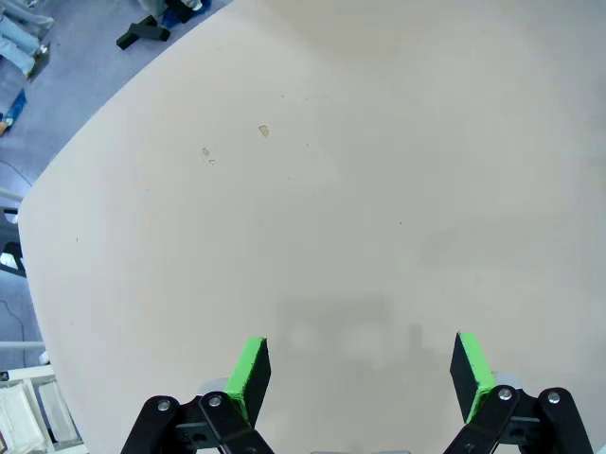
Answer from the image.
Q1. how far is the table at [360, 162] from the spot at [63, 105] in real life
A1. 224.1 centimeters.

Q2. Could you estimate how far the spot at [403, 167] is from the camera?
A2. 24.8 centimeters.

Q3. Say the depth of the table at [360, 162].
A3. 25.8 centimeters.

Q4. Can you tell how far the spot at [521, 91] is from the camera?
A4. 22.9 centimeters.

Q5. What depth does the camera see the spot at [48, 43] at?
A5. 197.9 centimeters.

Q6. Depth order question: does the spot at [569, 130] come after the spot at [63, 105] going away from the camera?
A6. No.

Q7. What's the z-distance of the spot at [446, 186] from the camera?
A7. 23.6 centimeters.

